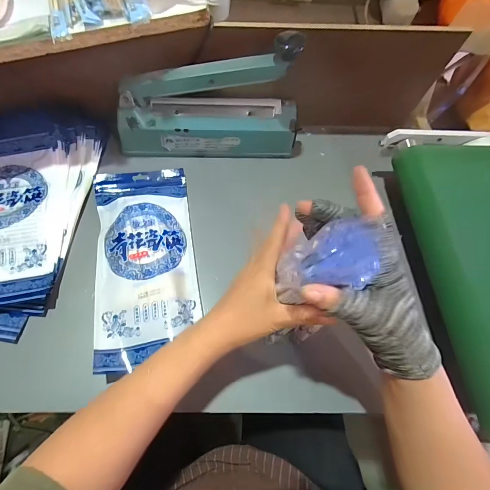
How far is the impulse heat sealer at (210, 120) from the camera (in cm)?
49.3
